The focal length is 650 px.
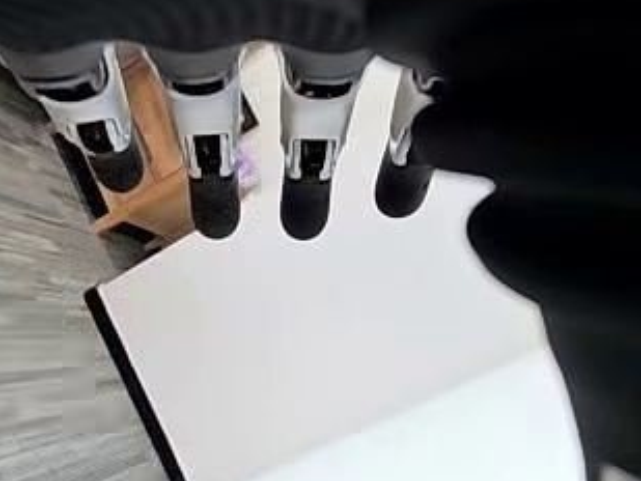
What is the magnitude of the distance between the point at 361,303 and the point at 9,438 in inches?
29.86

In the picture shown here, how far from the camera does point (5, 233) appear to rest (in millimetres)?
1309

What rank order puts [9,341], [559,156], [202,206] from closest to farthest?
1. [559,156]
2. [202,206]
3. [9,341]

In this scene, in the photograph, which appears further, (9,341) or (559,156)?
(9,341)

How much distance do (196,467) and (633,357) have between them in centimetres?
152.1

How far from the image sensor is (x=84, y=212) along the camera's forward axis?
5.508 ft

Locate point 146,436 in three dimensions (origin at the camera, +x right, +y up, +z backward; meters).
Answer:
(-0.404, -0.456, -1.432)

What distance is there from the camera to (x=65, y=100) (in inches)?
4.71

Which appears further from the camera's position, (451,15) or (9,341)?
(9,341)

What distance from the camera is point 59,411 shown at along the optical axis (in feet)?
3.891

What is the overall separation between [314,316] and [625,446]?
1.386m

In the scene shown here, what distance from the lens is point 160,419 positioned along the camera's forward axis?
147.8 centimetres

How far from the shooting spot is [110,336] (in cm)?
149.8

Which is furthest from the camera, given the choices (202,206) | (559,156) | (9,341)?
(9,341)

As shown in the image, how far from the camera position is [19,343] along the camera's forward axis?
1.178m

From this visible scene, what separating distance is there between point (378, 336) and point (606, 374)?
1369 millimetres

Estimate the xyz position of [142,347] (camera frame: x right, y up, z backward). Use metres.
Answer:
(-0.429, -0.259, -1.505)

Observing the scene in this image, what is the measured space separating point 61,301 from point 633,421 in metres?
1.449

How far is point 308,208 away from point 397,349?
1252 millimetres

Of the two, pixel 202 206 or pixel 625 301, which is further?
pixel 202 206

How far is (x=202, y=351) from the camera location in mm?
1479

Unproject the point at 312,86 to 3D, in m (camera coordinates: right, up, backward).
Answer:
(-0.002, 0.028, -0.123)

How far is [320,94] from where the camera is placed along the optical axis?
12.8 centimetres
